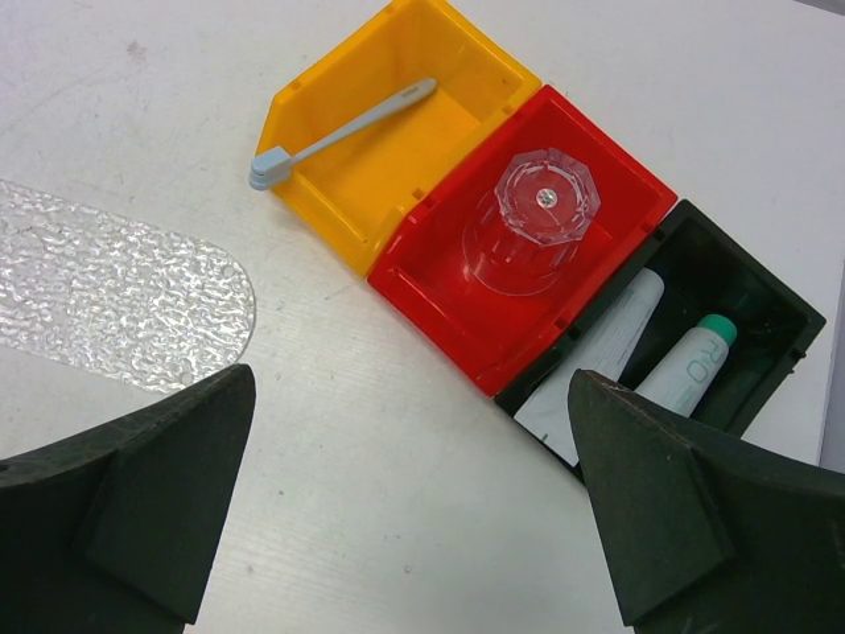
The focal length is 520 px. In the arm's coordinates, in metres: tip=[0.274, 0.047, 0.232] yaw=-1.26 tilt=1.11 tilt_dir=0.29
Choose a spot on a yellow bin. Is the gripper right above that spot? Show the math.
Yellow bin: at (359, 185)
Spot straight below the gripper: (400, 418)
Error right in the image ≈ -0.034 m
Error up in the image ≈ 0.181 m
Image right, in the arm's axes = (cos(yaw), sin(yaw)) = (cos(-1.26), sin(-1.26)) = (0.306, -0.952)
Image up, in the arm's axes = (-sin(yaw), cos(yaw)) = (0.952, 0.306)
Move = error right × image right + error up × image up = -0.034 × (0.306, -0.952) + 0.181 × (0.952, 0.306) = (0.162, 0.088) m
Goal = tip + move = (0.274, 0.047) + (0.162, 0.088) = (0.436, 0.135) m
Distance to move = √(0.162² + 0.088²) = 0.184 m
Lined up (within 0.02 m)? 0.184 ≥ 0.02, so no
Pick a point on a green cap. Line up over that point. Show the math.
Green cap: at (720, 324)
Spot straight below the gripper: (400, 418)
Error right in the image ≈ 0.231 m
Error up in the image ≈ 0.065 m
Image right, in the arm's axes = (cos(yaw), sin(yaw)) = (cos(-1.26), sin(-1.26)) = (0.306, -0.952)
Image up, in the arm's axes = (-sin(yaw), cos(yaw)) = (0.952, 0.306)
Move = error right × image right + error up × image up = 0.231 × (0.306, -0.952) + 0.065 × (0.952, 0.306) = (0.133, -0.200) m
Goal = tip + move = (0.274, 0.047) + (0.133, -0.200) = (0.407, -0.153) m
Distance to move = √(0.133² + (-0.200)²) = 0.240 m
Lined up to begin with (within 0.02 m)? 0.240 ≥ 0.02, so no
